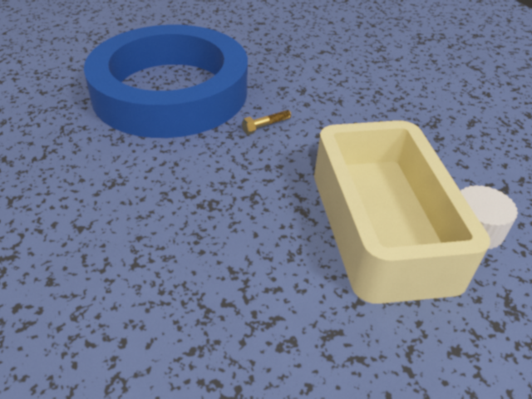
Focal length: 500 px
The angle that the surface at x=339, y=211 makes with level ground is 90°.
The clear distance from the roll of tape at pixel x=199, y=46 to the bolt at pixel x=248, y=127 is 1.2 centimeters.
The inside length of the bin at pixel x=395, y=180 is 8.0 centimeters.
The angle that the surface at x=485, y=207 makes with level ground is 0°.
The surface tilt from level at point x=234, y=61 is 0°.
